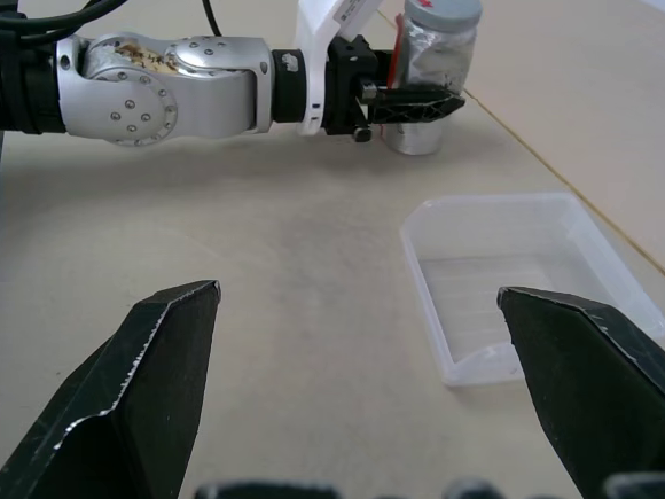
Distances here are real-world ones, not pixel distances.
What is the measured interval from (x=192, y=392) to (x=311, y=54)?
0.797ft

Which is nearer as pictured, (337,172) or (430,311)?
(430,311)

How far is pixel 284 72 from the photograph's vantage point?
0.934ft

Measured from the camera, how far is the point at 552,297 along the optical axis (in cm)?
8.5

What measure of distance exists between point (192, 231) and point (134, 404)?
0.797 ft

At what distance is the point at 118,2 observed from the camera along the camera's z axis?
0.250 m

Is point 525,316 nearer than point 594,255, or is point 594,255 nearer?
point 525,316

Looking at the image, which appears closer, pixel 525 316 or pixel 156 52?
pixel 525 316

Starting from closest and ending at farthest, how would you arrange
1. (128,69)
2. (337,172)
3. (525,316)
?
(525,316)
(128,69)
(337,172)

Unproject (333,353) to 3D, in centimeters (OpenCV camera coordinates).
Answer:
(0.0, 5.6, 24.1)

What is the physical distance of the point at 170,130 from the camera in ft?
0.912

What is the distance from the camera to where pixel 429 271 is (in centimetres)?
28.5

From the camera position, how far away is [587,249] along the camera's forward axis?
282mm

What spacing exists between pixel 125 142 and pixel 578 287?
0.962 ft

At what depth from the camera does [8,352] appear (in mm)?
228

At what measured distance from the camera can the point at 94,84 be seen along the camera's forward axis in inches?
9.75

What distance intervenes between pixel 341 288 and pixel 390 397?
72 mm

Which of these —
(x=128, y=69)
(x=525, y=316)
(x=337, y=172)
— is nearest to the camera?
(x=525, y=316)

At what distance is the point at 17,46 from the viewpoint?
23.5cm

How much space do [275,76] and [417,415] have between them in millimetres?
215

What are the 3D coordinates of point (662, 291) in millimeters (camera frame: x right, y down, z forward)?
(206, 27, 283)

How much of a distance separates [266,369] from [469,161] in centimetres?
23.7

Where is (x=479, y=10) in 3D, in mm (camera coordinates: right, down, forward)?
(93, -151, 288)
